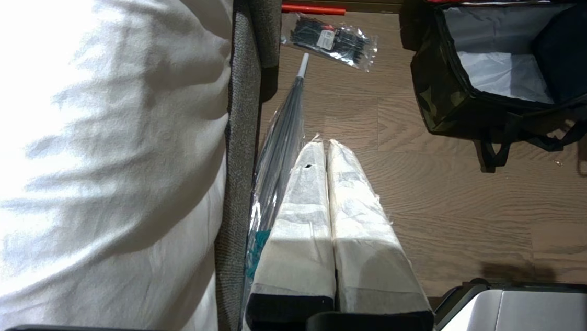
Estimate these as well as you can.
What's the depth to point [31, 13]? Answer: Roughly 17cm.
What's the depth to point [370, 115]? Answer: Roughly 78cm.
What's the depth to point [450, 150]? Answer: Roughly 76cm.
